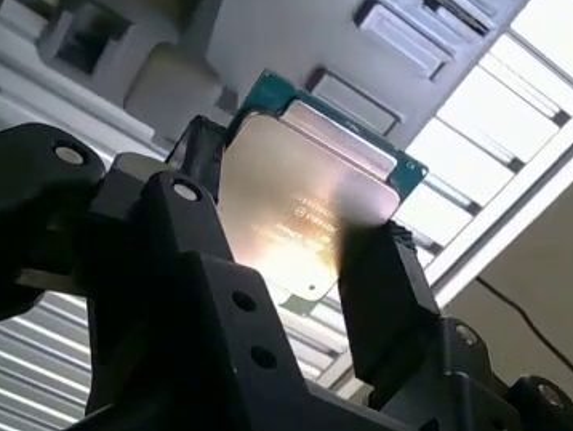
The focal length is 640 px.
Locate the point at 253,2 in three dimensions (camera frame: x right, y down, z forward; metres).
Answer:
(-0.018, -0.117, 0.349)

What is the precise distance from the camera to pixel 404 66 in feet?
1.212

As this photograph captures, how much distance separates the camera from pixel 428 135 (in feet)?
1.321

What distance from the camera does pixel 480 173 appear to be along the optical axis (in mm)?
419

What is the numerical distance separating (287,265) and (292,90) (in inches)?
1.55

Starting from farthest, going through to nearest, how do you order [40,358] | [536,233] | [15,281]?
[536,233] → [40,358] → [15,281]

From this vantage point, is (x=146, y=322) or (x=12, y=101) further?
(x=12, y=101)

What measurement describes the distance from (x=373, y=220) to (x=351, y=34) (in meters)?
0.242

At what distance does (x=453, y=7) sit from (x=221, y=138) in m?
0.240

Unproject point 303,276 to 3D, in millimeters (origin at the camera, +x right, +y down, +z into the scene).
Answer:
(4, 14, 148)

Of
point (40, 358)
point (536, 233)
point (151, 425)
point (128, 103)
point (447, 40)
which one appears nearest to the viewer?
point (151, 425)

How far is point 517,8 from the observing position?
355mm

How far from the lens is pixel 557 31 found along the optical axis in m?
0.372

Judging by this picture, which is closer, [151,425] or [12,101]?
[151,425]

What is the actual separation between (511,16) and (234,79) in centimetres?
16.1

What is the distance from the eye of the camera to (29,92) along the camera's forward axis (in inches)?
14.85

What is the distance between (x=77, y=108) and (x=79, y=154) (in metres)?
0.295

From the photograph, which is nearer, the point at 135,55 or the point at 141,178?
the point at 141,178

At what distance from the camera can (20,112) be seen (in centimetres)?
38.4

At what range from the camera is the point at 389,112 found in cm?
38.1

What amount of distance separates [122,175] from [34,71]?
294 mm

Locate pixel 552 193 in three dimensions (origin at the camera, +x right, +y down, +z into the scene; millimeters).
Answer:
(178, -15, 426)

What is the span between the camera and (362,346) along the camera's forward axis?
13.7 centimetres
